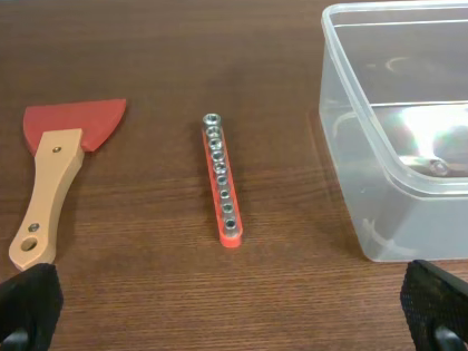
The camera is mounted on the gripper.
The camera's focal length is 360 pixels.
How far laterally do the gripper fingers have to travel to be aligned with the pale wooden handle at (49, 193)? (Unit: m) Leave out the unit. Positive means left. +0.137
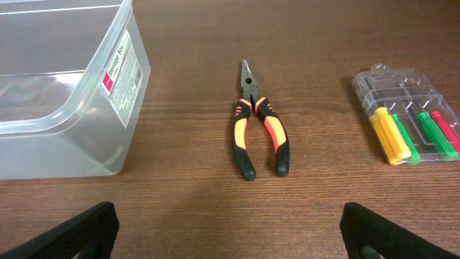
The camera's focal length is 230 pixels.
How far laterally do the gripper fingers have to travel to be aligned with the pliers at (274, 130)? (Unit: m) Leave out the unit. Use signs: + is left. -0.044
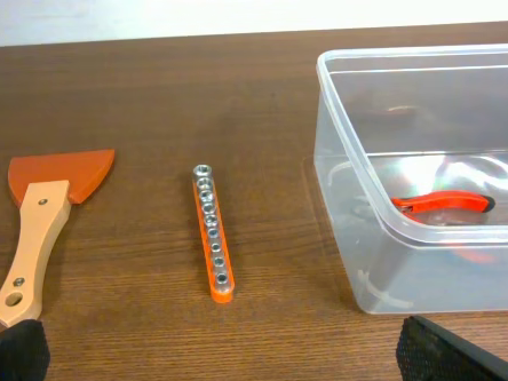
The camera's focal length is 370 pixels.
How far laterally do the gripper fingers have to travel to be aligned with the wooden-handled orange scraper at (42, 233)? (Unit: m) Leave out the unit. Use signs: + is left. +0.135
